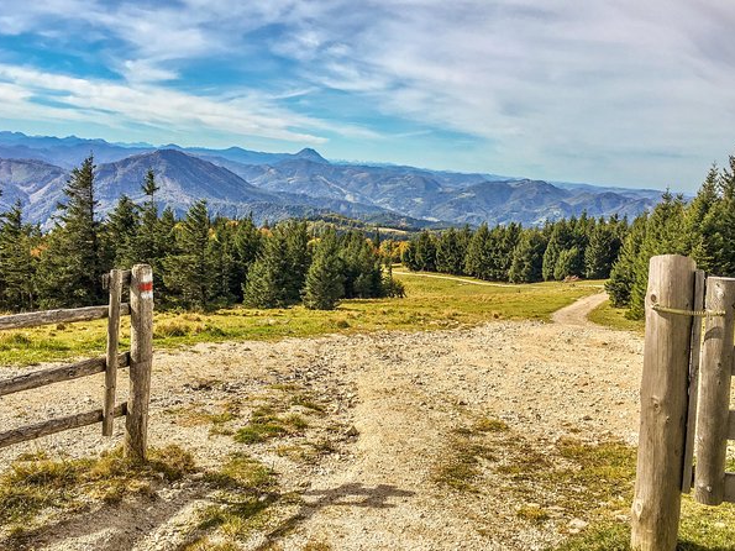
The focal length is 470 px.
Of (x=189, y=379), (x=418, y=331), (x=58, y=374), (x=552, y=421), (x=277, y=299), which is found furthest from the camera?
(x=277, y=299)

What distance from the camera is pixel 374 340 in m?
27.0

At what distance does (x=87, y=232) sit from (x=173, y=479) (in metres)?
63.1

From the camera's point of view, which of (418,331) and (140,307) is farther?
(418,331)

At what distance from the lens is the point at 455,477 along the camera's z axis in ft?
29.1

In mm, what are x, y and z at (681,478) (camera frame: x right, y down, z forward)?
(3417, 2214, 4983)

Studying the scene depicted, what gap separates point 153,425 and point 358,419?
199 inches

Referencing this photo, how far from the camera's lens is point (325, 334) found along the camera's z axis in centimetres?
2811

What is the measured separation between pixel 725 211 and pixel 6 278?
89.5m

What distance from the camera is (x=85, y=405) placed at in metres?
12.8

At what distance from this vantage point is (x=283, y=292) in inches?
3086

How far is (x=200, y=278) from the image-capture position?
6293 cm

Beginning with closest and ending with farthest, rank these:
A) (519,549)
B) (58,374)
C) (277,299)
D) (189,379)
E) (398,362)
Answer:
(519,549) → (58,374) → (189,379) → (398,362) → (277,299)

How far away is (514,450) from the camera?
10706 mm

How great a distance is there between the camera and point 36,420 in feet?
37.4

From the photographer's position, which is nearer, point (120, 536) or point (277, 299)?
point (120, 536)

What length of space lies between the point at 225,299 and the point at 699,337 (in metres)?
75.4

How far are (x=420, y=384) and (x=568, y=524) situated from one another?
1044 centimetres

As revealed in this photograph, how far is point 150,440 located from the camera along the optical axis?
10354 millimetres

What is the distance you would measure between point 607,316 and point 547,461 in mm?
42190

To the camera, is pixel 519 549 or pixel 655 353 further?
pixel 519 549

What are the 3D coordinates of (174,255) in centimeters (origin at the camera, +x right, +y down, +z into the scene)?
(-2723, -286, 6757)

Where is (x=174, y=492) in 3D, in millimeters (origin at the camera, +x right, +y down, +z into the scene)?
(-3200, 3613, 7941)
